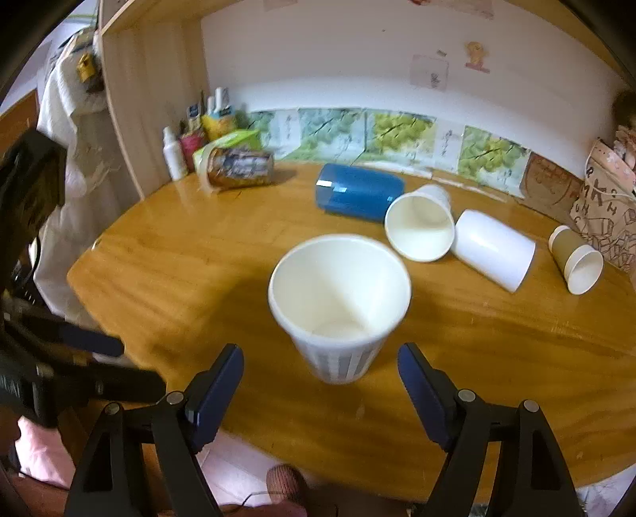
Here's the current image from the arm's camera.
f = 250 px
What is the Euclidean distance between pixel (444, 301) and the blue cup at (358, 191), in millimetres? about 151 mm
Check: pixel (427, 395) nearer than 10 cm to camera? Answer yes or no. yes
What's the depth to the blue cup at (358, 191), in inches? about 10 in
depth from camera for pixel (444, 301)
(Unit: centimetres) about 21 cm
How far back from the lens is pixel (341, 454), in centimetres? about 13 cm
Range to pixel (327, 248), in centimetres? about 14 cm
